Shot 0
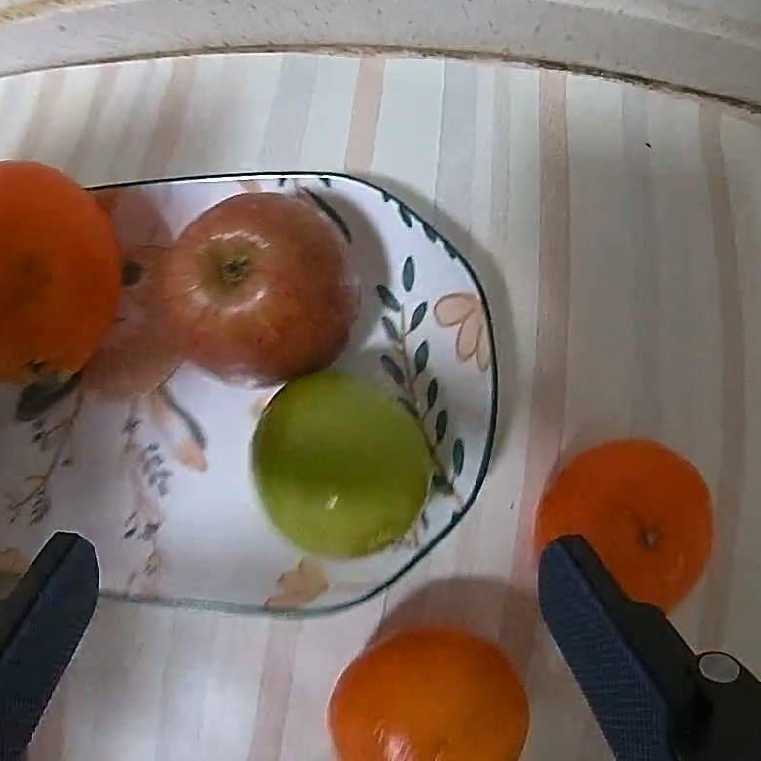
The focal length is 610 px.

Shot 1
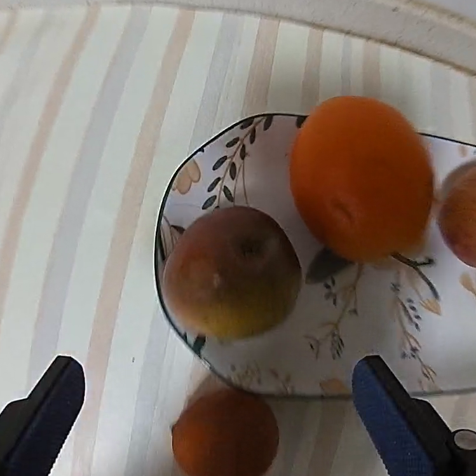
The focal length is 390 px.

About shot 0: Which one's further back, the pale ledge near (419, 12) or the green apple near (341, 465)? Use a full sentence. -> From the camera's viewpoint, the farther of the pale ledge near (419, 12) and the green apple near (341, 465) is the pale ledge.
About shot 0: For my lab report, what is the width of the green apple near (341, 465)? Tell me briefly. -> The width of the green apple near (341, 465) is 0.056 meters.
